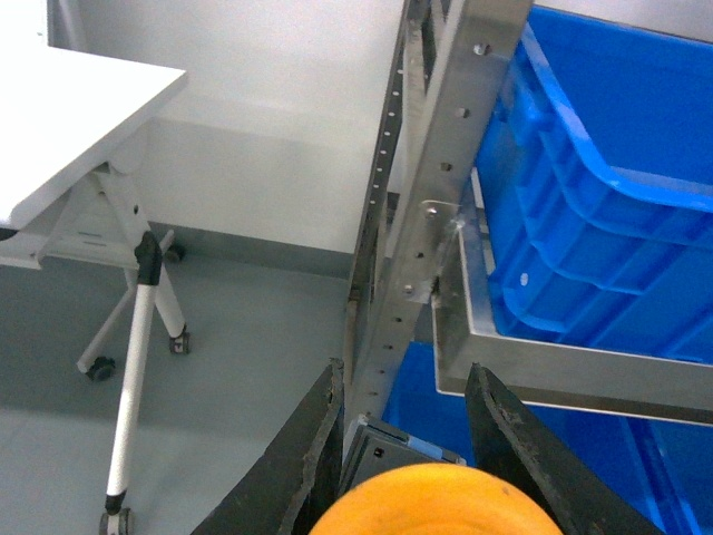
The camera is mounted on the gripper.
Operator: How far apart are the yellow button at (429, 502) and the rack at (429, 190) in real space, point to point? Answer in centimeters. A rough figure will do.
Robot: 37 cm
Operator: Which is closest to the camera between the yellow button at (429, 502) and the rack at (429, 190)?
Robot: the yellow button
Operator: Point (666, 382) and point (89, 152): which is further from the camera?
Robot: point (89, 152)
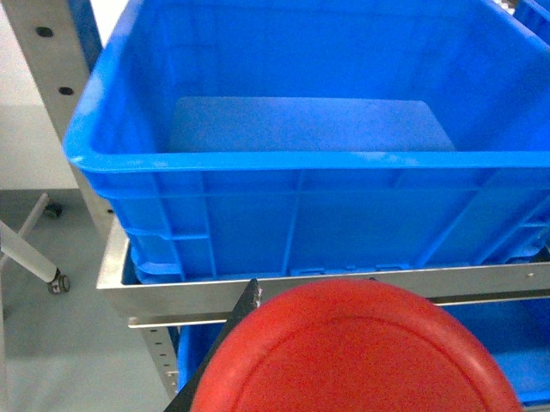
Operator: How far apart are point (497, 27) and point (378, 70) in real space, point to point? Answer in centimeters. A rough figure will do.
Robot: 15 cm
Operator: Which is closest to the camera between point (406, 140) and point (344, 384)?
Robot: point (344, 384)
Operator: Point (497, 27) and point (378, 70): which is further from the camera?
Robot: point (378, 70)
